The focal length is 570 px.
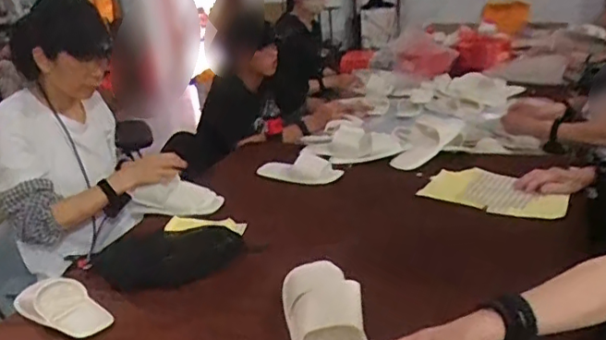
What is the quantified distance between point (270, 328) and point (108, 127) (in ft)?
2.95

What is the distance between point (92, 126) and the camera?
59.17 inches

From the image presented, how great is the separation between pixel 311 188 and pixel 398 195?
22.3cm

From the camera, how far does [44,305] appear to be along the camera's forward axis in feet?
3.26

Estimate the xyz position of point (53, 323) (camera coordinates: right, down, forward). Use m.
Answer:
(-0.434, 0.267, 0.998)

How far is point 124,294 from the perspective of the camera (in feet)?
3.56

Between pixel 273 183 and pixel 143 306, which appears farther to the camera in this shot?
pixel 273 183

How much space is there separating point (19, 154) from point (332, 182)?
2.444ft

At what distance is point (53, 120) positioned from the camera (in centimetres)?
138.2

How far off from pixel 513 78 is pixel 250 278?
6.668 feet

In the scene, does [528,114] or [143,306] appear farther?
[528,114]

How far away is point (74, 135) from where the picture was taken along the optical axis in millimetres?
1448

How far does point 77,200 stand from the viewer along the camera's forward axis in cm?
137.2

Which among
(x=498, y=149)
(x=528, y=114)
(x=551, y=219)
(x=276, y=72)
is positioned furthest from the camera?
(x=276, y=72)

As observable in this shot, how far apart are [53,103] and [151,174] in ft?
0.99

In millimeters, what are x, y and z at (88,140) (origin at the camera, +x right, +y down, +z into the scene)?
(-554, -75, 1480)

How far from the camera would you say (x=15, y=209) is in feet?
4.16

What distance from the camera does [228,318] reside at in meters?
0.95

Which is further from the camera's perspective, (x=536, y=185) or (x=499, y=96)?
(x=499, y=96)

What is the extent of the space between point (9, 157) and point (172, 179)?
0.36 meters

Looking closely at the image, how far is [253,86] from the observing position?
2.26m

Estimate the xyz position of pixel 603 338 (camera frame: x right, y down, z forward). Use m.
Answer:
(0.508, 0.285, 0.969)

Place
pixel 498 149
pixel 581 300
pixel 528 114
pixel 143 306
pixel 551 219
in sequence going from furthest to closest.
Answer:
pixel 528 114 → pixel 498 149 → pixel 551 219 → pixel 143 306 → pixel 581 300
